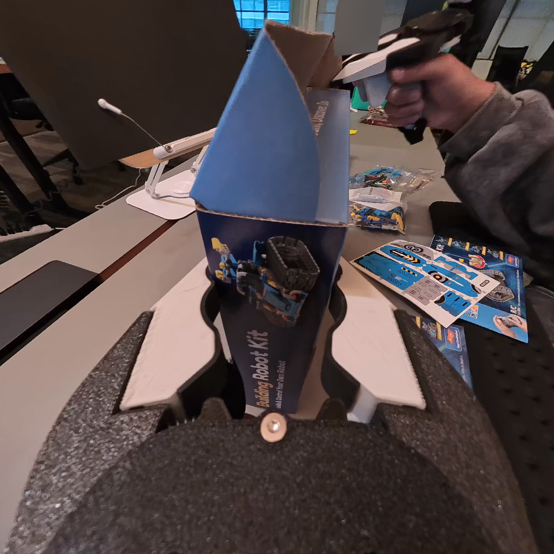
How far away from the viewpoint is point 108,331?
0.294m

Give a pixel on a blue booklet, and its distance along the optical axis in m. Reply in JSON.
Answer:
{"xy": [494, 288], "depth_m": 0.331}

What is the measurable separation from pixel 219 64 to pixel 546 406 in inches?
27.56

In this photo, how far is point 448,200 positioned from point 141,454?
2.378ft

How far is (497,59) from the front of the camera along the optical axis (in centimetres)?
322.5

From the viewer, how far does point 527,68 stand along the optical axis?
145.99 inches

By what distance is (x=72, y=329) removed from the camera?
295 mm

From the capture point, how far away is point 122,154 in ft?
1.109

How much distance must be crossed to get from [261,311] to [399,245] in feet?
1.295

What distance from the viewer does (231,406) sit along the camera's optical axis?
233 millimetres

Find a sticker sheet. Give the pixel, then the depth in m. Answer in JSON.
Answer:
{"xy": [425, 279], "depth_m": 0.351}

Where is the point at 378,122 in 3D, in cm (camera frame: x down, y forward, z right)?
(-71.8, 107.8, 47.2)

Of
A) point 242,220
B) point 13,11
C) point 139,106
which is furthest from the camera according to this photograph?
point 139,106

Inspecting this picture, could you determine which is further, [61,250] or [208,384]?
[61,250]

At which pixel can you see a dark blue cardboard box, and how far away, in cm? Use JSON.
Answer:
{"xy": [270, 299], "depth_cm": 10.6}

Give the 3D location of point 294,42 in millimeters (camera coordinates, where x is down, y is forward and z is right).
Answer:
(-120, 119, 9)

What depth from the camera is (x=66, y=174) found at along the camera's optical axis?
212.2 cm

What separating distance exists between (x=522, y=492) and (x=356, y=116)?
144.9 cm

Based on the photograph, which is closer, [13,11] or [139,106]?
[13,11]

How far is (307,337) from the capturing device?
0.125m
